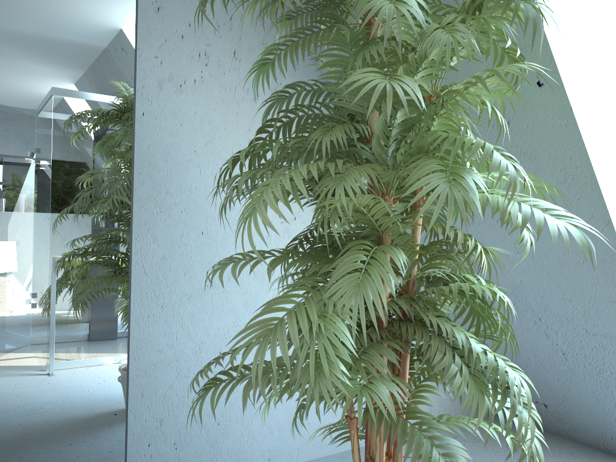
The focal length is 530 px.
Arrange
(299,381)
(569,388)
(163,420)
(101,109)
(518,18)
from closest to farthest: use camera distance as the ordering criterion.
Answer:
(299,381) < (518,18) < (101,109) < (163,420) < (569,388)

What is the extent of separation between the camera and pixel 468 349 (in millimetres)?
1230

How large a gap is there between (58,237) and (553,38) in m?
1.82

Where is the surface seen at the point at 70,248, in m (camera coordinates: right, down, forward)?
(-0.88, 0.06, 1.97)

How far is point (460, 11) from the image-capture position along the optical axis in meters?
1.17

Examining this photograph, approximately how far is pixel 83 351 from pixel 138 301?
27cm

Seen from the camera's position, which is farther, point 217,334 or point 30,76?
point 217,334

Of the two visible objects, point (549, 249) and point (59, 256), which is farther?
point (549, 249)

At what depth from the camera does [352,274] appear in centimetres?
112

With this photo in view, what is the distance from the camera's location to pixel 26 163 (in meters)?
1.89

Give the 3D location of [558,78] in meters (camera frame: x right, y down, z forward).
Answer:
(0.81, -0.49, 1.72)

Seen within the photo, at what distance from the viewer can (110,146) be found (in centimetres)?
204

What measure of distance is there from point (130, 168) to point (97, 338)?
0.67 m

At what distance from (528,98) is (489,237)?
29.0 inches

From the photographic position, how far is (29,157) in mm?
1891

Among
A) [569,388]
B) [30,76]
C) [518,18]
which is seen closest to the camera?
[518,18]

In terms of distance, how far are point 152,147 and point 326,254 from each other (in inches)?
38.2

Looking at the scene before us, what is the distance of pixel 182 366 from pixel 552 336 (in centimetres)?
169

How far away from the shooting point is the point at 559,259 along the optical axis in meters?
2.18

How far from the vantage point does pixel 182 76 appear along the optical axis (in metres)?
2.18

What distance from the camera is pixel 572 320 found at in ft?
7.67

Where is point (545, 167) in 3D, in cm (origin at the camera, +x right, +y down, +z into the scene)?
(87, -23, 196)

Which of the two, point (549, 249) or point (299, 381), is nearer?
point (299, 381)
